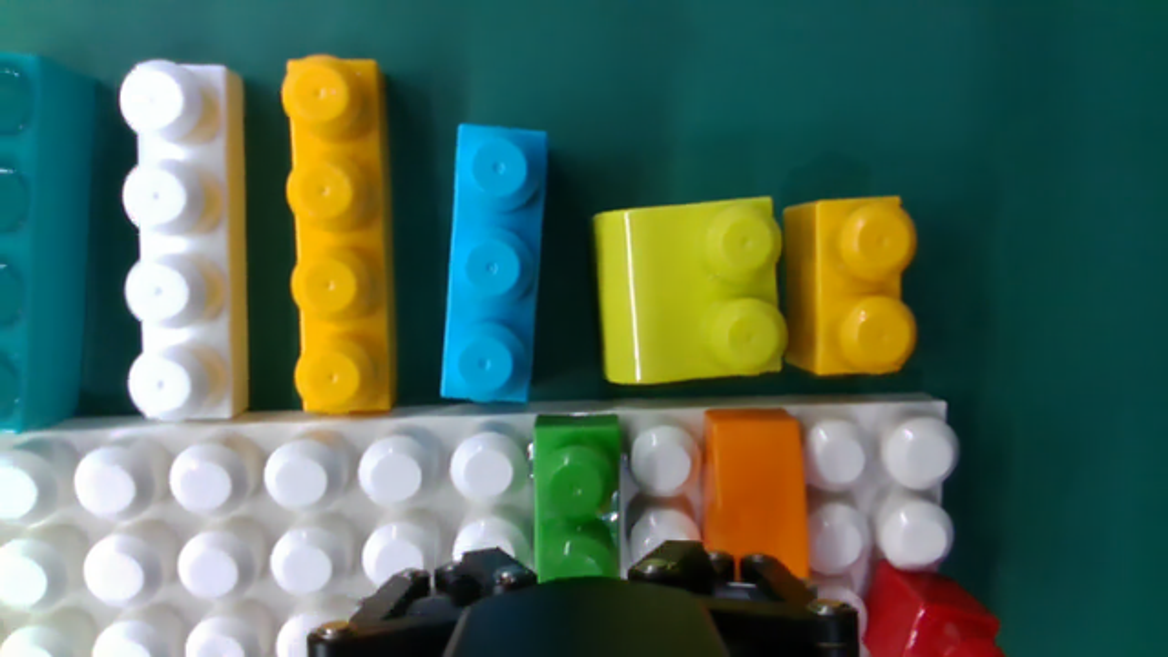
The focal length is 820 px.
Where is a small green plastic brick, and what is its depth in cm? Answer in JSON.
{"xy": [575, 493], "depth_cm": 28.5}
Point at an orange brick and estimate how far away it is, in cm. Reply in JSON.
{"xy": [756, 500], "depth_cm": 29.3}
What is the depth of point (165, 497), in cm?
30.2
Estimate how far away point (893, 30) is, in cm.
33.2
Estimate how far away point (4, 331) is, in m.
0.28
